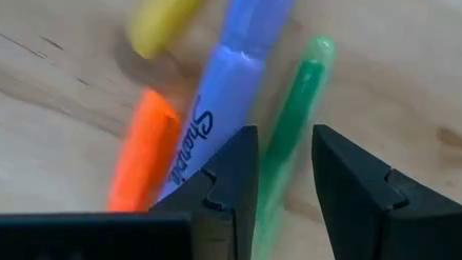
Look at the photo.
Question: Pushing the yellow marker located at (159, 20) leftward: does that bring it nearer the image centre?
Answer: no

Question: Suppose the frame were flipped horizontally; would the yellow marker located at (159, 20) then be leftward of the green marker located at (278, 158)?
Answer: no

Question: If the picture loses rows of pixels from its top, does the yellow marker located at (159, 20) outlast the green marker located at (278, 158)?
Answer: no

